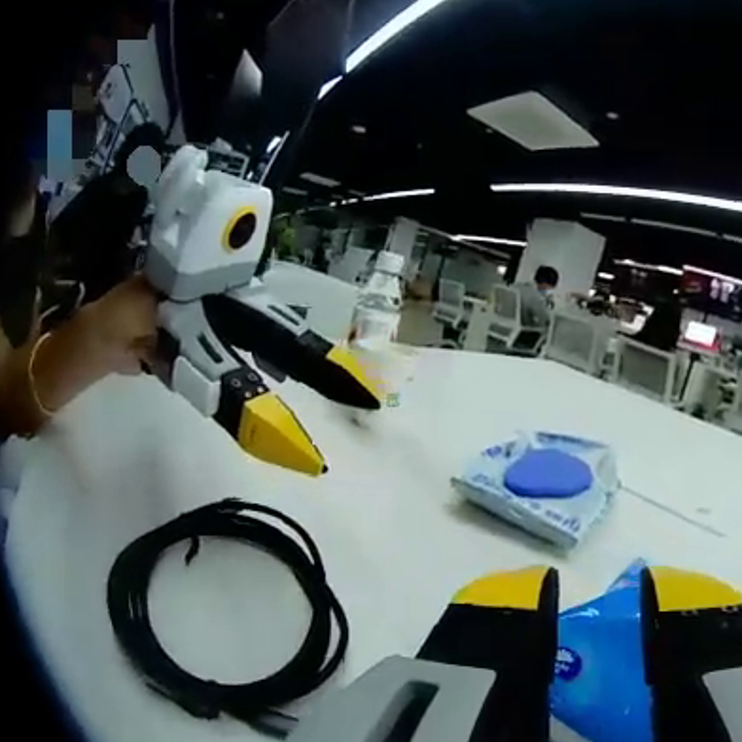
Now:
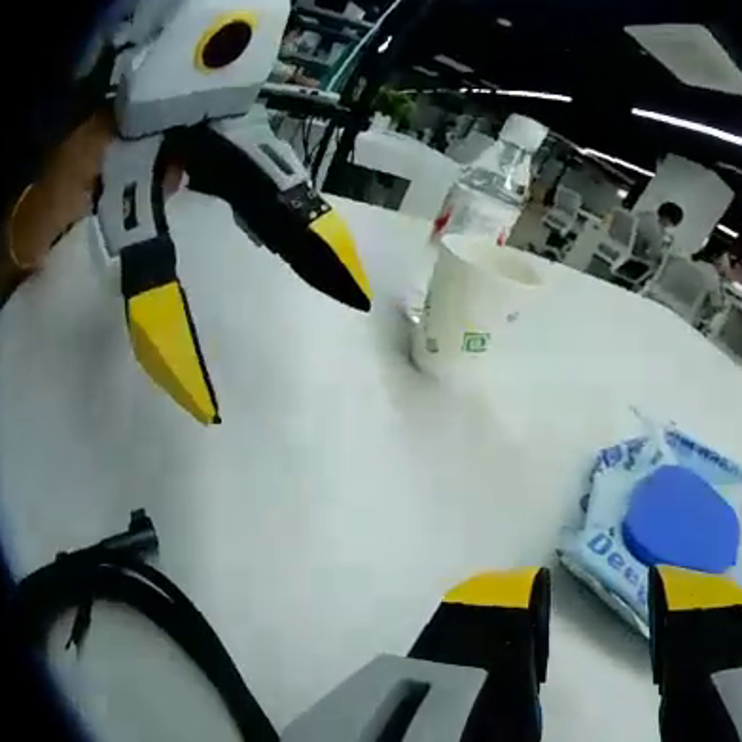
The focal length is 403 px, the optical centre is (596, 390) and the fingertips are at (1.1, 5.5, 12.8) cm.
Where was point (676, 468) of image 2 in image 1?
[541, 450]
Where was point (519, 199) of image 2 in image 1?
[397, 304]
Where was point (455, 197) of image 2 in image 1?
[357, 316]
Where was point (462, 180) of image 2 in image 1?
[359, 303]
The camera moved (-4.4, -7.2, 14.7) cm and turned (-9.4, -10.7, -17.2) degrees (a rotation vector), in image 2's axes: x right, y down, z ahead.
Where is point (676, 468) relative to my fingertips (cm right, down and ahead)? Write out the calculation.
In image 1: (541, 450)
Lens distortion: small
Corrected for the turn = (541, 450) rotated by (9.4, 10.7, 17.2) degrees = (611, 377)
Parallax in y = 377 - 468 = -91 px
Pixels from centre = 377 - 390 = -13 px
Depth = (focal length * move down - pixels from centre * move ahead) / parallax = (403 * (-7.2) - (-13) * 14.7) / (-91) = (-2901.6 - (-191.1)) / (-91) = -2710.5 / (-91) = 29.8 cm
Right of the camera: about 6.1 cm
Down from the camera: about 5.9 cm
Offset = (right, down, depth) - fingertips = (6.1, 5.9, 29.8) - (1.1, 5.5, 12.8) = (5.0, 0.4, 17.0) cm
Would closing now pinch that exact spot? no
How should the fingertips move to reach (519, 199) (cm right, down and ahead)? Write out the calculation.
In image 1: (397, 304)
Lens distortion: too large to triangulate
Depth: about 27.1 cm
Right of the camera: about -5.7 cm
Down from the camera: about -14.2 cm
Offset = (right, down, depth) - fingertips = (-5.7, -14.2, 27.1) - (1.1, 5.5, 12.8) = (-6.8, -19.7, 14.3) cm
Would closing now pinch that exact spot? no
